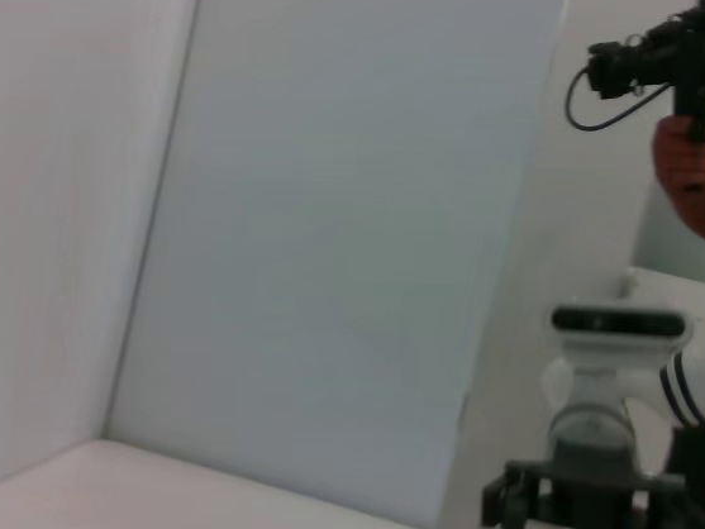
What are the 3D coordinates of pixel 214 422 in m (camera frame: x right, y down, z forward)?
(-0.155, 0.177, 0.866)

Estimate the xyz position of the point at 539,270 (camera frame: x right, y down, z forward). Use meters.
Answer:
(0.490, 0.015, 2.014)

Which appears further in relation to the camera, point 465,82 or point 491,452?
point 491,452

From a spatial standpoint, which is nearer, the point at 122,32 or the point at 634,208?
the point at 122,32

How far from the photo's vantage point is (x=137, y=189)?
837 millimetres

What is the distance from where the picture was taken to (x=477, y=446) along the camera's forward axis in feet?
6.521

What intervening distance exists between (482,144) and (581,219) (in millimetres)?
1250

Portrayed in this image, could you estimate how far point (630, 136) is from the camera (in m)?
2.010

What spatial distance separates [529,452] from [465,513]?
0.749 ft

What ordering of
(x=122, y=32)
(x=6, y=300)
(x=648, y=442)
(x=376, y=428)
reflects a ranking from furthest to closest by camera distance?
1. (x=648, y=442)
2. (x=376, y=428)
3. (x=122, y=32)
4. (x=6, y=300)

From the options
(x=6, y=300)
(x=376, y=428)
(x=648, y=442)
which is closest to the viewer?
(x=6, y=300)

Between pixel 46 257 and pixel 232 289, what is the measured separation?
0.767 feet

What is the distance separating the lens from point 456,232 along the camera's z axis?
0.846 m

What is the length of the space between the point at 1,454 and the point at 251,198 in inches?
14.47

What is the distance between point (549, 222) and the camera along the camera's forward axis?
2.021m

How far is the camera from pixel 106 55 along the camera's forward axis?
0.718 metres

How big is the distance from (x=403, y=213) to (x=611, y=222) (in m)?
1.308

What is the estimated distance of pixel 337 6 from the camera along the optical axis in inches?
34.34

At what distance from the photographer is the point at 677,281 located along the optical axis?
6.265 feet

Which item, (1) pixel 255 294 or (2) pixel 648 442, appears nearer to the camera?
(1) pixel 255 294

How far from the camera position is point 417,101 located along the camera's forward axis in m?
0.859

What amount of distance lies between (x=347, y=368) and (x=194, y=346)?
0.578 feet

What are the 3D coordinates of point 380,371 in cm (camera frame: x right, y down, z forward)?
(3.1, 11.8, 84.8)
